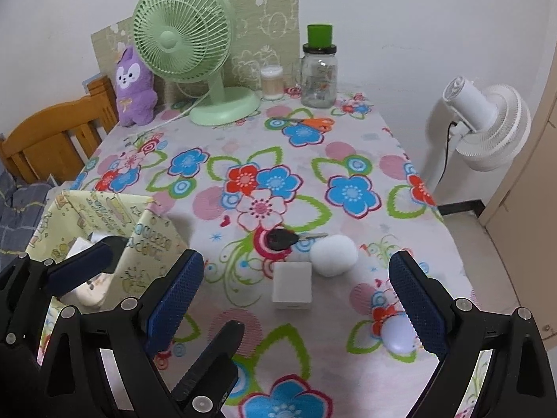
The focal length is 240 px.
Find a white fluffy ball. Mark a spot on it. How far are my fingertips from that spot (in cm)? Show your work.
Where the fingertips would meet: pixel (297, 252), depth ~ 12.9 cm
White fluffy ball: pixel (334, 254), depth ~ 25.9 cm
Ahead = object depth - fingertip depth = 25.9 - 12.9 = 13.0 cm
Right of the fingertips ~ 4.1 cm
Down from the fingertips ~ 3.9 cm
Total distance = sqrt(ahead**2 + right**2 + down**2) = sqrt(13.0**2 + 4.1**2 + 3.9**2) = 14.2 cm
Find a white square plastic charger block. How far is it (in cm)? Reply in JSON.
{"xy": [292, 286], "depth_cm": 22.9}
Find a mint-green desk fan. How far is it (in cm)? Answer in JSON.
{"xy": [195, 53], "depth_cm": 34.8}
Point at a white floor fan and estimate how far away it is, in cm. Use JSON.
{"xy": [484, 124], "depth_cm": 51.2}
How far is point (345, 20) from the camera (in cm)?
50.7
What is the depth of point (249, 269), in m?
0.267
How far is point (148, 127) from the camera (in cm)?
52.4
